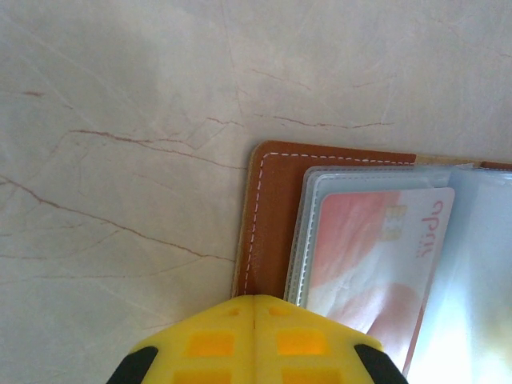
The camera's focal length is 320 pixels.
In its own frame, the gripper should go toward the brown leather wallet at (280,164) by 0.7 cm right and 4.3 cm up.
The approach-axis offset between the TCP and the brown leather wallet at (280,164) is 0.9 cm.
